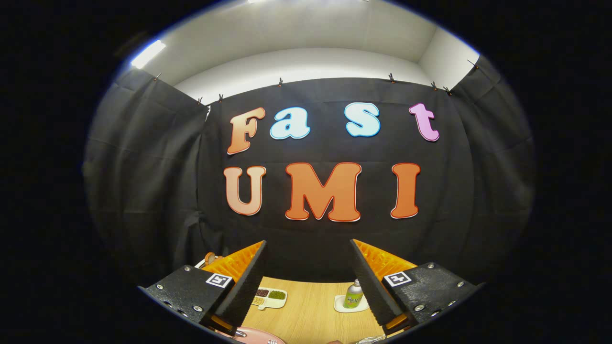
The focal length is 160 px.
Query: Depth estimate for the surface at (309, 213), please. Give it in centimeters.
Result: 72.7 cm
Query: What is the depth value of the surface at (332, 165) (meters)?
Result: 0.733 m
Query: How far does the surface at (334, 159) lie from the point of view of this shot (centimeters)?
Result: 73.5 cm
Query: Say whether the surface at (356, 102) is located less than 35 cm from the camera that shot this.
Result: Nope
